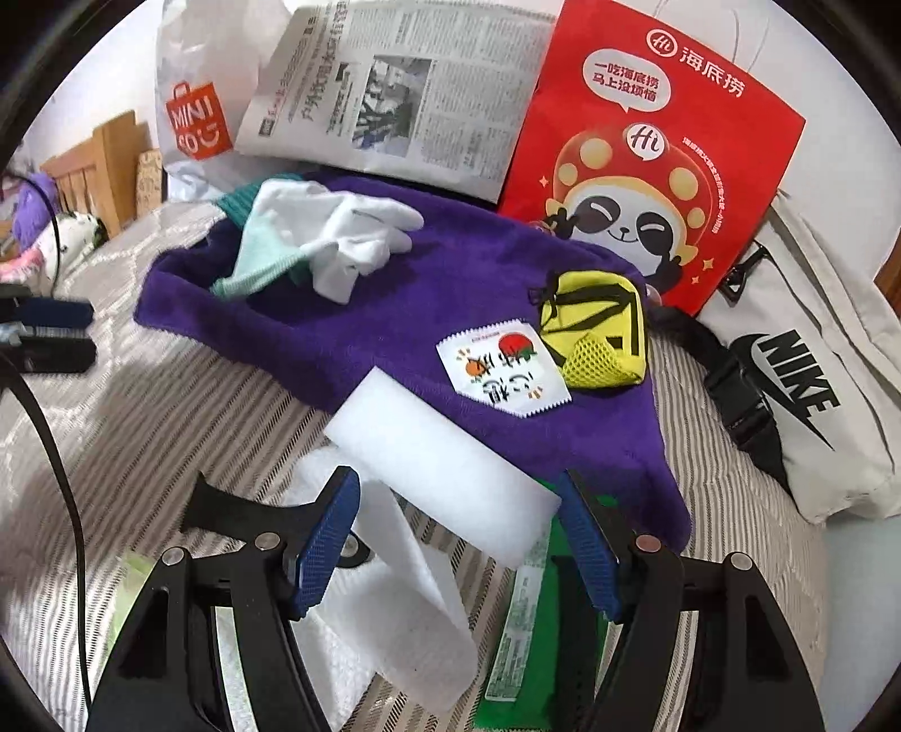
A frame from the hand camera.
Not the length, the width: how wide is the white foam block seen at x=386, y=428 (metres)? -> Around 0.031 metres
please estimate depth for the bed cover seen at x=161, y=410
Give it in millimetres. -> Around 146 millimetres
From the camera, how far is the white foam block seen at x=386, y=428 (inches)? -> Around 4.7 inches
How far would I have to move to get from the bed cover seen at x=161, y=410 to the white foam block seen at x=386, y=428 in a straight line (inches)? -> Around 5.9 inches
